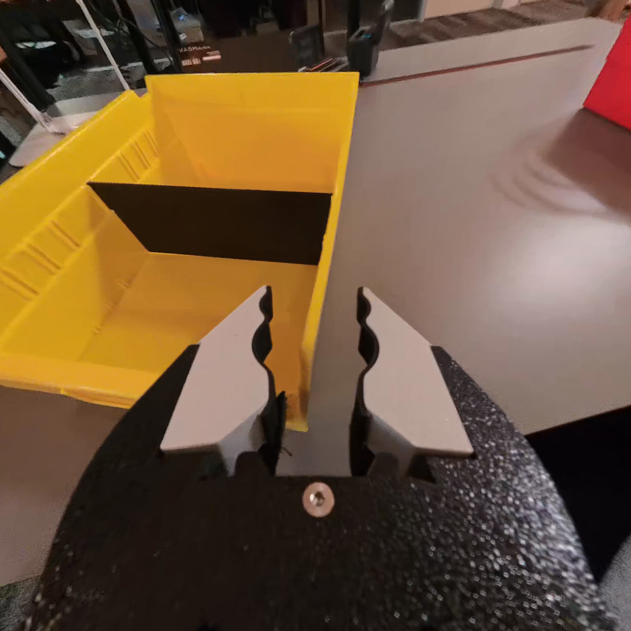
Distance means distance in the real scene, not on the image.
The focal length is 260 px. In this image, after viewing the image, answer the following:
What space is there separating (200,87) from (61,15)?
163.2 centimetres

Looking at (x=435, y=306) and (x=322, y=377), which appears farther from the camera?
(x=435, y=306)

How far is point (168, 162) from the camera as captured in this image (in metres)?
0.291

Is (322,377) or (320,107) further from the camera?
(320,107)

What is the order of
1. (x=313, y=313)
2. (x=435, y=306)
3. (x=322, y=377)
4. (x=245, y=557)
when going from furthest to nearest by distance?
(x=435, y=306) → (x=322, y=377) → (x=313, y=313) → (x=245, y=557)

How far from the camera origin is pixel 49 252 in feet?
0.614

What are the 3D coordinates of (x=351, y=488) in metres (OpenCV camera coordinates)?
(0.007, 0.034, 0.051)

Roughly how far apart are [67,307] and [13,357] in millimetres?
58

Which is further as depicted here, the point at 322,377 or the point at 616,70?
the point at 616,70

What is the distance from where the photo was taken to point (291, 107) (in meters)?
0.266

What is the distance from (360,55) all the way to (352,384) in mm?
609

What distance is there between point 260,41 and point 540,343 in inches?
26.25

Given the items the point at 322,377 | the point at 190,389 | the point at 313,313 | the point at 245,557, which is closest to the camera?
the point at 245,557

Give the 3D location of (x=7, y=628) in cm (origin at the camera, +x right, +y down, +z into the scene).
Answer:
(-19.2, 19.5, 16.5)

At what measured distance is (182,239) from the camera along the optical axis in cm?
24.9

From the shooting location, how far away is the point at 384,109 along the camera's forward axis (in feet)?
1.412

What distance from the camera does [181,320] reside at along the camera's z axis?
22.6cm

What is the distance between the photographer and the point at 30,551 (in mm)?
151

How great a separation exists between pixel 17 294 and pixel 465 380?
256mm

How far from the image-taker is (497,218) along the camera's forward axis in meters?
0.277

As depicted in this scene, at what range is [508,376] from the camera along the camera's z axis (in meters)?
0.189

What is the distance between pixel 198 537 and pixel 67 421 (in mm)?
217

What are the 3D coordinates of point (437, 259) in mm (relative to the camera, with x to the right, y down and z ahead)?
(116, -53, 252)
